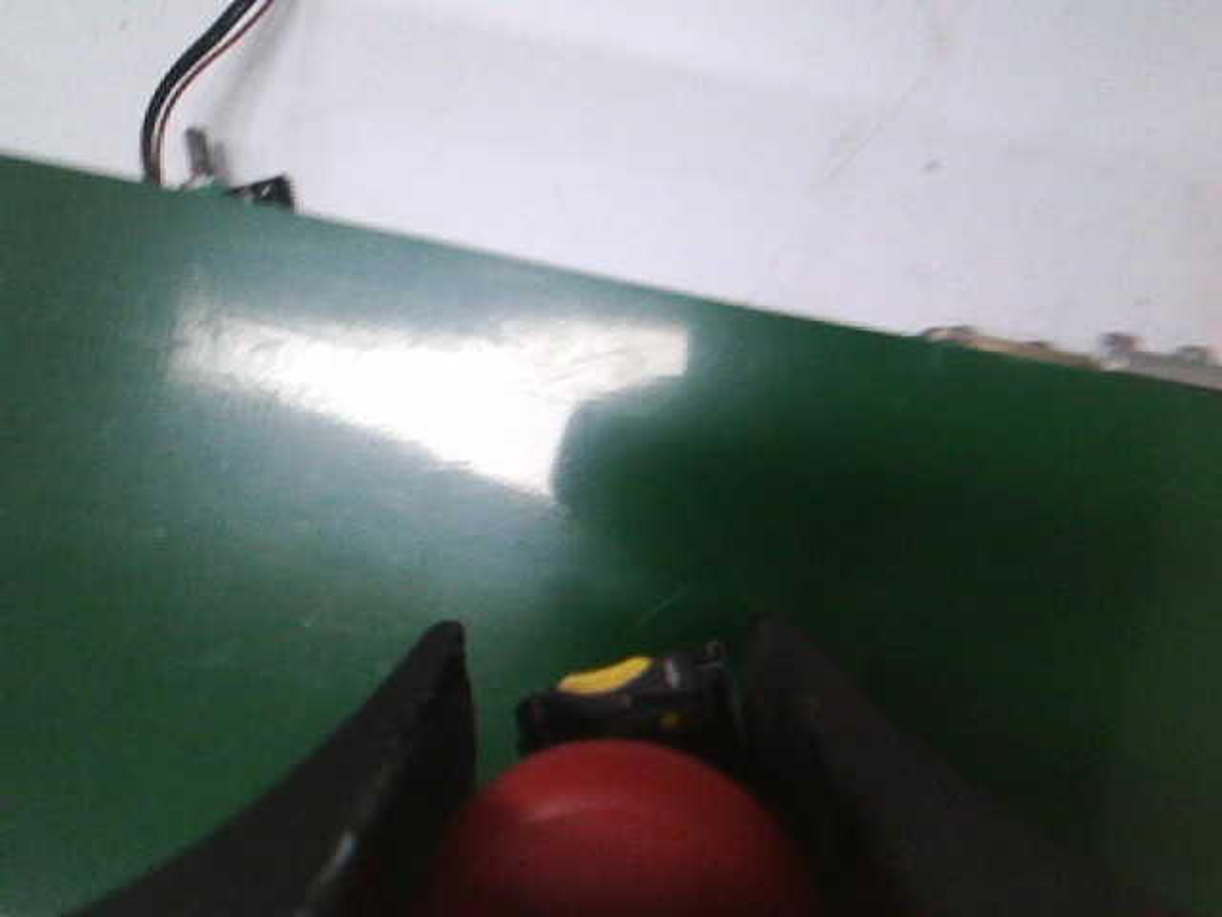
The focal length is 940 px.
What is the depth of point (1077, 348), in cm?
25.3
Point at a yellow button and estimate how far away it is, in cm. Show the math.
Pixel: (613, 677)
Opposite edges: (561, 690), (647, 667)
Size in the image = √((647 − 561)² + (690 − 667)²) = 89 px
True size ≈ 1.0 cm
Distance = focal length × true size / size in the image = 940 × 1.0 / 89 = 10.6 cm
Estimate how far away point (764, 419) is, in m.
0.186
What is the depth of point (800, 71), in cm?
26.1
